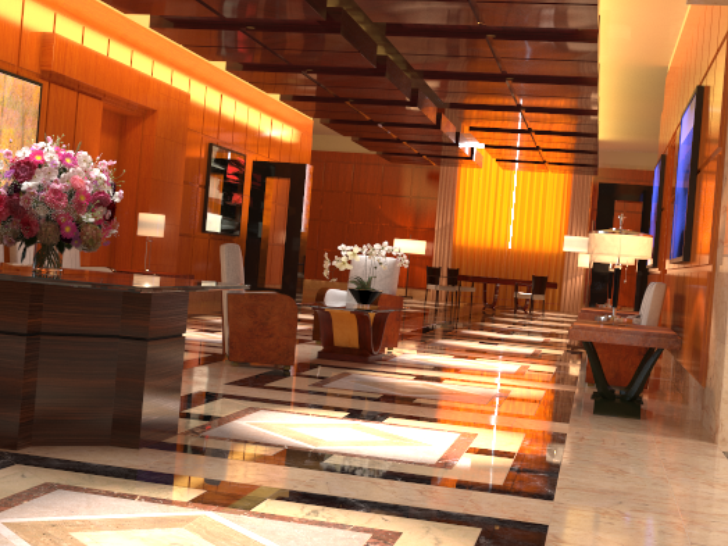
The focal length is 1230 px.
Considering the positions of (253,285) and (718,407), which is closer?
(718,407)

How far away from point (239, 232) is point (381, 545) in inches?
697

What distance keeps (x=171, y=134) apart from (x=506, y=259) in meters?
16.2

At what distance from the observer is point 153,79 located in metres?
16.5

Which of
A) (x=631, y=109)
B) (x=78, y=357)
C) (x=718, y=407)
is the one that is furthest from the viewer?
(x=631, y=109)

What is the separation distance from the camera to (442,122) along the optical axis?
71.2 ft

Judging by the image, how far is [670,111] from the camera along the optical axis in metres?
15.9

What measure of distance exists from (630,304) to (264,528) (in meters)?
28.5

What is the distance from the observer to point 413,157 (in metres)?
27.8

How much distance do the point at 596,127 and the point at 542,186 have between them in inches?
495

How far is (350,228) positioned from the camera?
33070 millimetres

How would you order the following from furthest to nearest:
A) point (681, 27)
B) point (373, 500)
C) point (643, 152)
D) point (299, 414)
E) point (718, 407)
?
point (643, 152) > point (681, 27) > point (718, 407) > point (299, 414) > point (373, 500)

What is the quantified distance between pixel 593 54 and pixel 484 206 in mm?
19118

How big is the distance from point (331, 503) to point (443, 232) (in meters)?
27.9

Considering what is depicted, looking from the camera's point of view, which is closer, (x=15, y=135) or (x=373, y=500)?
(x=373, y=500)

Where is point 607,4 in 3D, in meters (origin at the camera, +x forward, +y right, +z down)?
(14.85, 2.88, -3.19)

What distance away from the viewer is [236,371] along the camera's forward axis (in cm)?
928

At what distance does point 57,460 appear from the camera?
4.99 metres

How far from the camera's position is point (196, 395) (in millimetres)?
7603

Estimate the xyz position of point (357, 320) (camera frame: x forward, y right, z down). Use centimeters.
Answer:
(1098, -6, 42)

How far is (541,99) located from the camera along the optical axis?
1687cm

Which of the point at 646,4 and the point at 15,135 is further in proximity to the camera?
the point at 646,4

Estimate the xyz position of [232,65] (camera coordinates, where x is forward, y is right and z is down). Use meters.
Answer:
(16.24, -1.75, -2.75)
